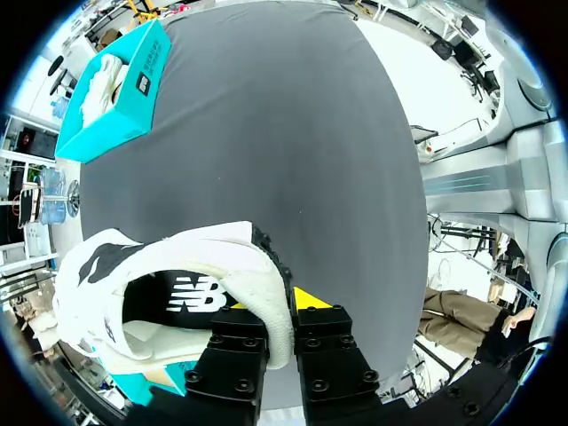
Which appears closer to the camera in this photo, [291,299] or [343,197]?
[291,299]

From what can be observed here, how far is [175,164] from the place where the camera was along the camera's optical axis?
13.25 inches

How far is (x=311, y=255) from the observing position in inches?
14.40

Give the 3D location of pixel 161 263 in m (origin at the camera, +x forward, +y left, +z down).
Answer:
(0.084, 0.065, 0.024)

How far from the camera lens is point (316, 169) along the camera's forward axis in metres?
0.361

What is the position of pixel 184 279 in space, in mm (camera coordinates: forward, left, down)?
(116, 70, 44)

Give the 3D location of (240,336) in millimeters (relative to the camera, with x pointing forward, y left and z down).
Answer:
(73, 20, 55)

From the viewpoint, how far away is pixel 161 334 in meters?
0.089

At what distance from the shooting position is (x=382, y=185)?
0.375m

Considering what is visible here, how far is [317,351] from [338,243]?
12.73 inches

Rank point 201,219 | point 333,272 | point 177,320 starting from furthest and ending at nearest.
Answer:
point 333,272, point 201,219, point 177,320

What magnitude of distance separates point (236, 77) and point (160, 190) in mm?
310

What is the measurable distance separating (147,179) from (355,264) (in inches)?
19.45

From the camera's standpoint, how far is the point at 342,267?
0.373m

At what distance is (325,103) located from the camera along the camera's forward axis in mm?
360

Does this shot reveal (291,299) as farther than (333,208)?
No

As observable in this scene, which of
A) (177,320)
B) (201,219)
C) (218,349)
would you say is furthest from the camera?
(201,219)

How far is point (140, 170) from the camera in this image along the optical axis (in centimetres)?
32.8

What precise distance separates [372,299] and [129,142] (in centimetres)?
71.3

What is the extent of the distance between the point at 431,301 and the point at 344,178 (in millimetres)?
1403

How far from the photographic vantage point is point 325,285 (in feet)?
1.217

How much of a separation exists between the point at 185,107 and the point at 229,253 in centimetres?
40.6
